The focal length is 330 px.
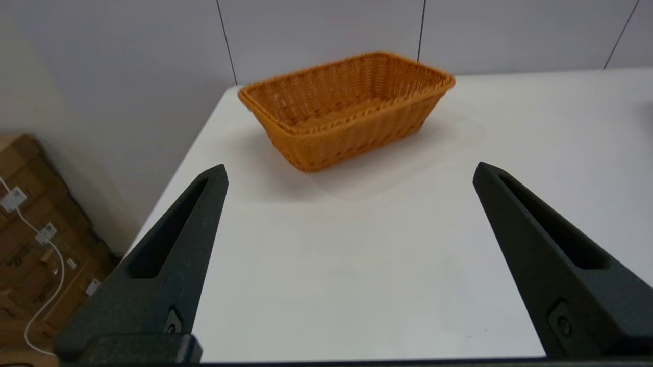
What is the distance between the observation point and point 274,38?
672 millimetres

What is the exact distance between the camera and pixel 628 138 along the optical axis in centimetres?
51.0

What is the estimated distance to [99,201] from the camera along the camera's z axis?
95.7cm

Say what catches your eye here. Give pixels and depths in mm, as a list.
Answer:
- orange basket [347, 104]: 605 mm

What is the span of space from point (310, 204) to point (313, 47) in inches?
16.16

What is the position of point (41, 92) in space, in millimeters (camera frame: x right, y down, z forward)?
(-658, -217, 740)

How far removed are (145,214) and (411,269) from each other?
2.999 ft

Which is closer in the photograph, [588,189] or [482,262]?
[482,262]

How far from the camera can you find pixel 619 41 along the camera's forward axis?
69.3 cm

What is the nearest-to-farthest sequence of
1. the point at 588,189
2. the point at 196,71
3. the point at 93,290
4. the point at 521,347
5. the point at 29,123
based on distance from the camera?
the point at 521,347, the point at 588,189, the point at 196,71, the point at 29,123, the point at 93,290

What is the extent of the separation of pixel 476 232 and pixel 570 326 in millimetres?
319

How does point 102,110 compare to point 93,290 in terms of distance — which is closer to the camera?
point 102,110

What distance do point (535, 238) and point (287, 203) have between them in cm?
35.3

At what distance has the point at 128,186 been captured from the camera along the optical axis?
914 millimetres

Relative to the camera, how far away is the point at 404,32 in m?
0.672

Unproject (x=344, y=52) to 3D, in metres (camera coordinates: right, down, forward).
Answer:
(0.028, -0.287, 0.695)

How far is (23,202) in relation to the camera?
810 mm

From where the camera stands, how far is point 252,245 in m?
0.372
